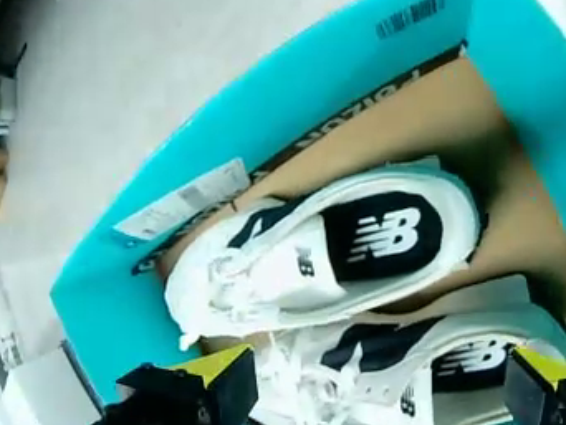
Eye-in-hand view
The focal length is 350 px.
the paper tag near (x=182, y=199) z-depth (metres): 0.262
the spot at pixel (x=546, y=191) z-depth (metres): 0.216
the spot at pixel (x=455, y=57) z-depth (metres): 0.237
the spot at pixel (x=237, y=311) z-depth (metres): 0.247
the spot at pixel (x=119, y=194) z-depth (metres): 0.205
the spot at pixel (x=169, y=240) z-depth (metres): 0.351
